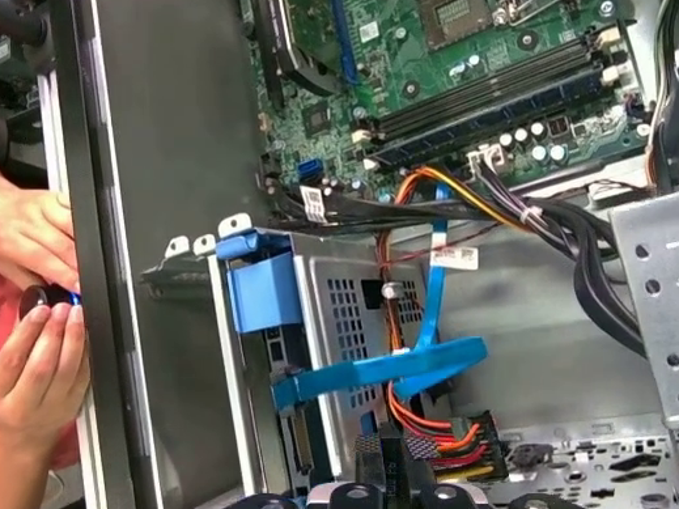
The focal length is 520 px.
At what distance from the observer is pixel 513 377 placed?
31.1cm

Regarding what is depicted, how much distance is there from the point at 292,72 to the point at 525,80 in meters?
0.134

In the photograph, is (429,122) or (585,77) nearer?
(585,77)

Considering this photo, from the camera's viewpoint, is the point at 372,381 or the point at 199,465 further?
the point at 199,465

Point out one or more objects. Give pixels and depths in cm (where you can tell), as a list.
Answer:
- drive cage (351, 318): 24.1 cm
- red-and-orange power leads (438, 425)
- flat blue cable (383, 370)

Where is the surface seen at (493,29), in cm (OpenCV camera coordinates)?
(9.3, -13.6, 31.0)

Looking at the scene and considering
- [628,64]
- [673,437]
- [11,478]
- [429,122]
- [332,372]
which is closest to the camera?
[332,372]

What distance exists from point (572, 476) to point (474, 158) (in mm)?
169

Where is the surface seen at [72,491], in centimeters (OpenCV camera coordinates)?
(-46.8, 41.6, 91.5)

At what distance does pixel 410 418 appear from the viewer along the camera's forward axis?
24.5 cm

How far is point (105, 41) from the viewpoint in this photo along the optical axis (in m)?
0.260

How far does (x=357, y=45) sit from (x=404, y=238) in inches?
5.84

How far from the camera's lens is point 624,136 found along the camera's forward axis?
0.893 feet

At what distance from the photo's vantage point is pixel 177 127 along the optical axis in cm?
30.8

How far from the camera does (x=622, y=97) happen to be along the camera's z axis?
0.893 ft

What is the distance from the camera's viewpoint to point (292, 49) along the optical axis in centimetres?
30.1

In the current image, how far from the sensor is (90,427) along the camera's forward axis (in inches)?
20.32

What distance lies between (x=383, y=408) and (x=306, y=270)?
8.2 cm
